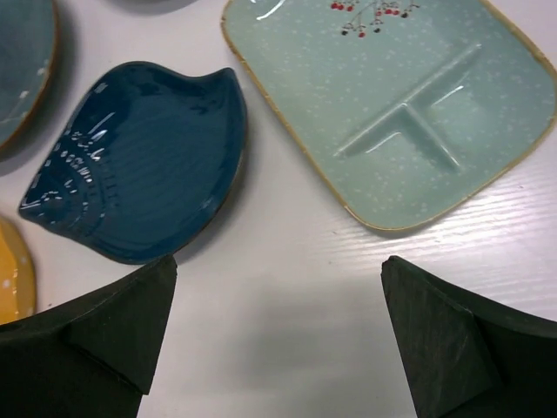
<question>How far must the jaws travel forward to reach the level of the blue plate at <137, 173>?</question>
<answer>0.118 metres.</answer>
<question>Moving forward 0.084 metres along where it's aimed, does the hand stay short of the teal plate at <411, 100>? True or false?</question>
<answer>True</answer>
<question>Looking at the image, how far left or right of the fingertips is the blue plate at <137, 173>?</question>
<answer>My estimate is 0.111 metres left.</answer>
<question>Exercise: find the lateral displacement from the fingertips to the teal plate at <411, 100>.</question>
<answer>Close to 0.083 metres right.</answer>
